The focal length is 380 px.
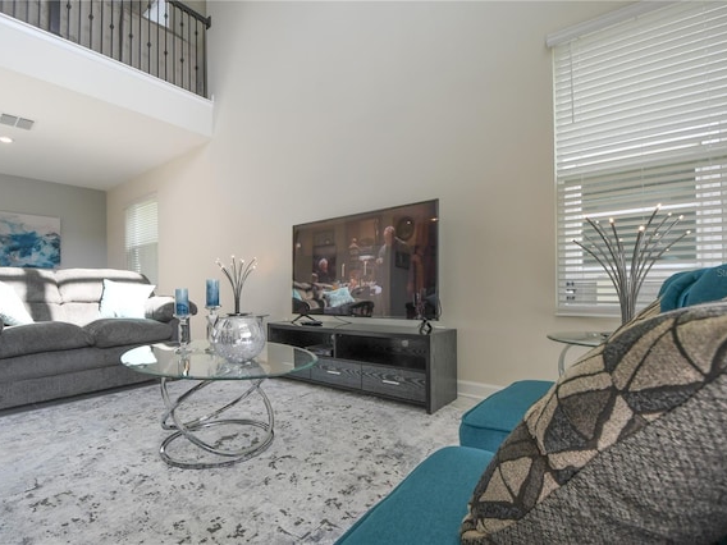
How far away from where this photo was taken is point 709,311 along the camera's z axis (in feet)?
1.08

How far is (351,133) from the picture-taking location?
3305 mm

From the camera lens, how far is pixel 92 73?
11.2 feet

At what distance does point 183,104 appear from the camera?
14.0ft

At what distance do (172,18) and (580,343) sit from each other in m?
5.87

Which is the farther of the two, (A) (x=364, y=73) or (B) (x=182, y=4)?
(B) (x=182, y=4)

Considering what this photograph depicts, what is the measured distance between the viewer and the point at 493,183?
8.51ft

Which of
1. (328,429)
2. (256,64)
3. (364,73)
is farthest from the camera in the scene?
(256,64)

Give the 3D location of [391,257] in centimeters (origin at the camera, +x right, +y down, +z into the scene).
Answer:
(19, -10, 268)

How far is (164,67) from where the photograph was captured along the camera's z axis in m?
4.72

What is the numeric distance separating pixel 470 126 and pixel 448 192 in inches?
18.6

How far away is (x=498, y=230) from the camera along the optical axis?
2.57 m

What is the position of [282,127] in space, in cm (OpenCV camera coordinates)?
(-82, -147, 385)

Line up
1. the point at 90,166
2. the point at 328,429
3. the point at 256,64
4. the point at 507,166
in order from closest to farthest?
1. the point at 328,429
2. the point at 507,166
3. the point at 256,64
4. the point at 90,166

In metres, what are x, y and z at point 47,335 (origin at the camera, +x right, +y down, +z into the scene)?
(-2.07, 0.41, 2.46)

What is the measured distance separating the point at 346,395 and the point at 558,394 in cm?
242

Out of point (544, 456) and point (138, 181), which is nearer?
point (544, 456)

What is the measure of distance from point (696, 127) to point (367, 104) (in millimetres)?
2161

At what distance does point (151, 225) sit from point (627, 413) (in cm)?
618

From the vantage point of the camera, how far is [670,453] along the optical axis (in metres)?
0.32

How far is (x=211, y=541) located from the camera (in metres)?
1.18

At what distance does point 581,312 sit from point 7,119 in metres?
5.32

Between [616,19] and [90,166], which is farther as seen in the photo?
[90,166]
